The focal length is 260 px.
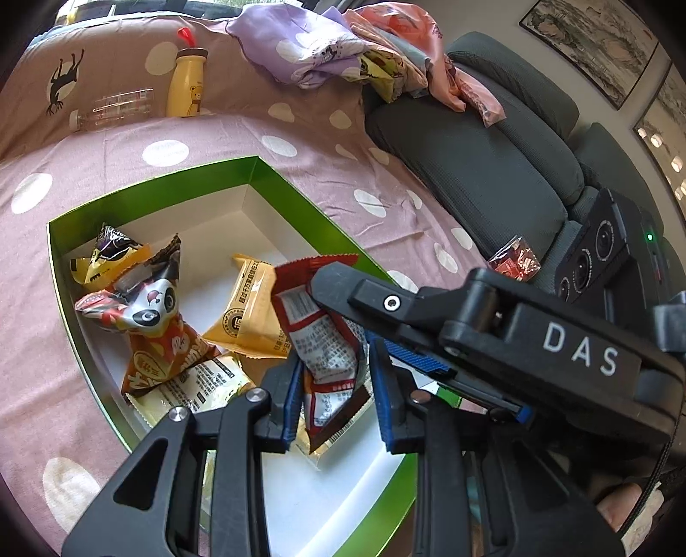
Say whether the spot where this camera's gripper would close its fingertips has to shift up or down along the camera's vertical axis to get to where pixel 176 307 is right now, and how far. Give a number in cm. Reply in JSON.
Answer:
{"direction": "up", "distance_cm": 1.9}

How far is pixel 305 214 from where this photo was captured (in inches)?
8.72

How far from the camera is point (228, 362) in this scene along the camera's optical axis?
0.491ft

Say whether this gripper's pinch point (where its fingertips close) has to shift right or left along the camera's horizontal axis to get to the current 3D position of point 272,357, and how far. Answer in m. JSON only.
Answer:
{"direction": "left", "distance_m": 0.048}

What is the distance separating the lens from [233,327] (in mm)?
160

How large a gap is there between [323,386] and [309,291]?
43 millimetres

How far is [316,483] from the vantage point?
0.144 meters

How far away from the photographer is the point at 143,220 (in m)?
0.162

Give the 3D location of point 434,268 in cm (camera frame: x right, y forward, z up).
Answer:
(15.0, 42.1, 2.0)

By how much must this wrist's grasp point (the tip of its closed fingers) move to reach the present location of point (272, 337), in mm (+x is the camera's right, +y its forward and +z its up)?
(-47, 36, -3)

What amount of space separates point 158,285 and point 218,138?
1.048ft

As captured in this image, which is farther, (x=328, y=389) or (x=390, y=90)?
(x=390, y=90)

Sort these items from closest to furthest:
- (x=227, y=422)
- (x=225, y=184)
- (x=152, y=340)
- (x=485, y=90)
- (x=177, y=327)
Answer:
(x=227, y=422)
(x=152, y=340)
(x=177, y=327)
(x=225, y=184)
(x=485, y=90)

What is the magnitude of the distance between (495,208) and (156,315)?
732mm

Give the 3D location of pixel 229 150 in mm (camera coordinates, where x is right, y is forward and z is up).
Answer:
(-166, 322, 188)

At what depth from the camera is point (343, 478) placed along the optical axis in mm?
155

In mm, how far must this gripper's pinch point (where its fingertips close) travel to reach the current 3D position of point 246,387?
62

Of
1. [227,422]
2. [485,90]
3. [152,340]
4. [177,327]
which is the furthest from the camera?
[485,90]

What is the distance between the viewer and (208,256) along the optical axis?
0.215 meters

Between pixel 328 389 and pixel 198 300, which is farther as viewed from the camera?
pixel 198 300

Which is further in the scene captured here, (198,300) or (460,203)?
(460,203)

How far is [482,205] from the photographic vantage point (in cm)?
61.1

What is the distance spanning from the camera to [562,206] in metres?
0.587

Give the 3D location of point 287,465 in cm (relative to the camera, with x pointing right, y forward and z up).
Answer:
(-3.8, 14.5, -12.7)

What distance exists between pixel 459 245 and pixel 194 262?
54.7 centimetres

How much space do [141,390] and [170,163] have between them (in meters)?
0.270

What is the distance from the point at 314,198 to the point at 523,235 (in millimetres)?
574
